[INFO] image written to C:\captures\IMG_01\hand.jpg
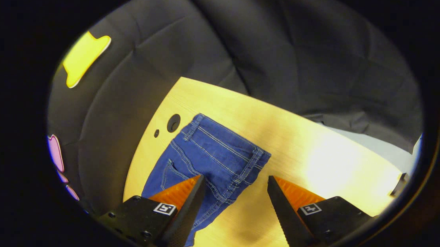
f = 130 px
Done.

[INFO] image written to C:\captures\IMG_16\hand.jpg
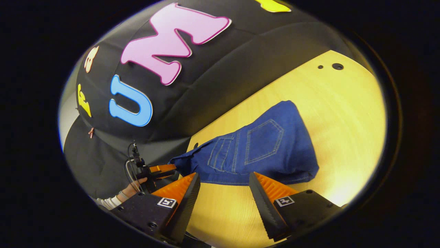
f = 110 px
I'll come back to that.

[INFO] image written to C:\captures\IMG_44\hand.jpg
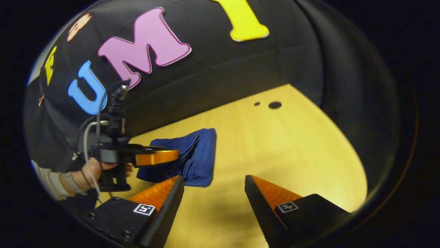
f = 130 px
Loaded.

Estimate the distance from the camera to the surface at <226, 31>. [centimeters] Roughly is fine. approx. 35 cm
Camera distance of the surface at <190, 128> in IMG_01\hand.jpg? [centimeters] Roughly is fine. approx. 26 cm
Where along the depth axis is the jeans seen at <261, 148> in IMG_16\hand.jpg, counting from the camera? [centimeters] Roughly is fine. approx. 27 cm
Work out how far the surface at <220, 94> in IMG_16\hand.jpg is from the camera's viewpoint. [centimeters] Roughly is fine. approx. 46 cm
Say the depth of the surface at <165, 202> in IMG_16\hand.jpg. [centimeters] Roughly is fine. approx. 6 cm
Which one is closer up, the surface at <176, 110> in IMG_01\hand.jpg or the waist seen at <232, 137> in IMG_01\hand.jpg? the waist seen at <232, 137> in IMG_01\hand.jpg
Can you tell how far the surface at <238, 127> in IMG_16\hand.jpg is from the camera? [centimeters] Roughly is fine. approx. 44 cm
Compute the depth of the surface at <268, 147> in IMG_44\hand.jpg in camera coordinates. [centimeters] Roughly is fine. approx. 34 cm
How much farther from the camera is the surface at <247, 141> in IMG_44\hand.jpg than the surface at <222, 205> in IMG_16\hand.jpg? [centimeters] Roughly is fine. 12 cm
